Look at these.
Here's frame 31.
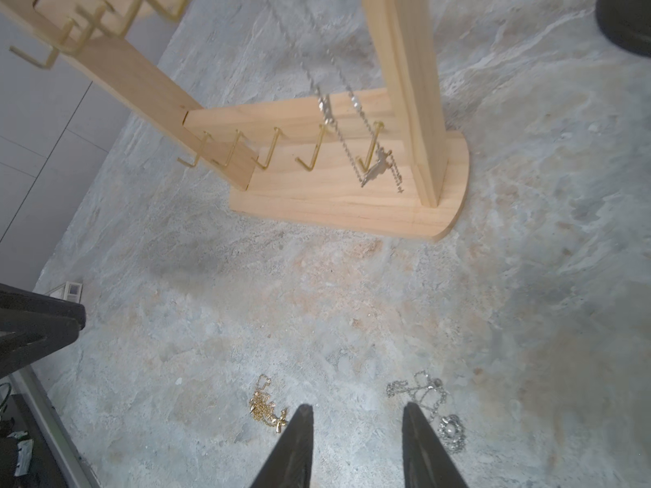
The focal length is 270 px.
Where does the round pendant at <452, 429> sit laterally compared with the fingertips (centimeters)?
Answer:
Right 6.2 cm.
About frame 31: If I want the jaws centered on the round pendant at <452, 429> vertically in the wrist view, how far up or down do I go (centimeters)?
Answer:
Down 8.8 cm.
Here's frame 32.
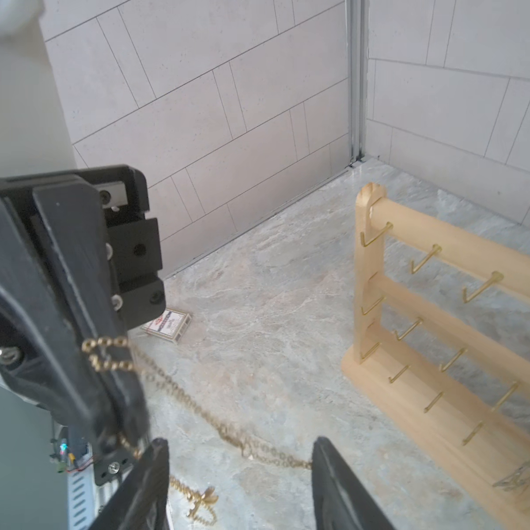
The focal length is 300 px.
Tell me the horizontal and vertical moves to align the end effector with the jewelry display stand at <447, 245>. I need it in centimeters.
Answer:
Right 15.2 cm; up 1.2 cm.
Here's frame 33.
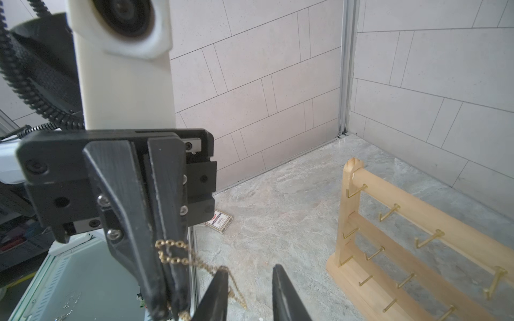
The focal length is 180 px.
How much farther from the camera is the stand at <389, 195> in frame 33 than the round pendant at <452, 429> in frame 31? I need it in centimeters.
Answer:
3.3 cm.
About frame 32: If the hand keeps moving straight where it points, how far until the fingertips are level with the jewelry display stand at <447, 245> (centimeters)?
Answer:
14.5 cm.
